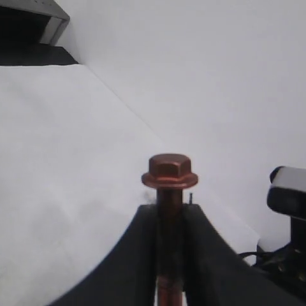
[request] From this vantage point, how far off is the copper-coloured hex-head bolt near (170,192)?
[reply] Roughly 0.104 metres from the viewpoint.
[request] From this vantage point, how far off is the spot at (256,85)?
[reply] Roughly 0.599 metres from the viewpoint.
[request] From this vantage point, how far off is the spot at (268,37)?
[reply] Roughly 0.564 metres from the viewpoint.
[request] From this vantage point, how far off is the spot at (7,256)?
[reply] Roughly 0.338 metres from the viewpoint.
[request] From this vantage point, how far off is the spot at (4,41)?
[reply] Roughly 0.621 metres from the viewpoint.
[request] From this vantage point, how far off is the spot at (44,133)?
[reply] Roughly 0.504 metres from the viewpoint.
